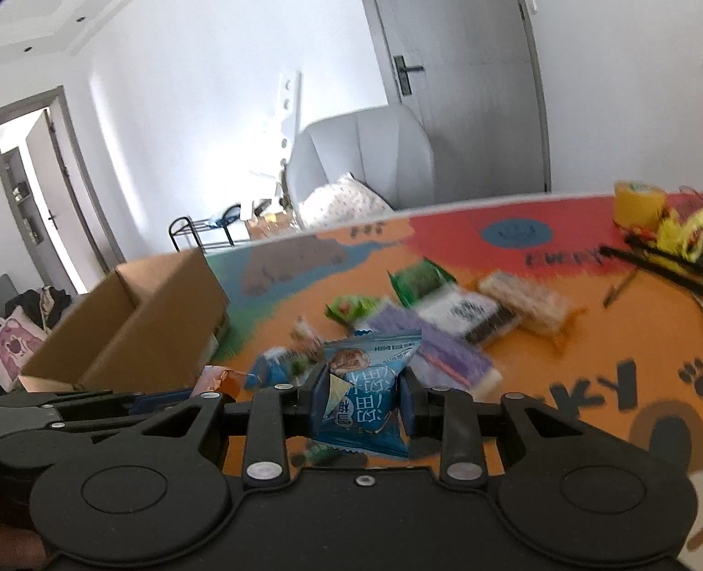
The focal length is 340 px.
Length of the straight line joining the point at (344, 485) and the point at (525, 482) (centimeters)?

Roughly 3.3 centimeters.

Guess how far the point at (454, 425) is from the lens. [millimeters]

I'd say 75 millimeters.

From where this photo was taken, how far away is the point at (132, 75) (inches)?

It's roughly 70.3 inches from the lens.

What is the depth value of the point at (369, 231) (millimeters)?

Looks like 516 millimeters.

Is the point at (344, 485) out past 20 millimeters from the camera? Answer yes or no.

Yes

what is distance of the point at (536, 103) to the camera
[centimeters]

The camera is 150.6 centimeters from the point at (536, 103).

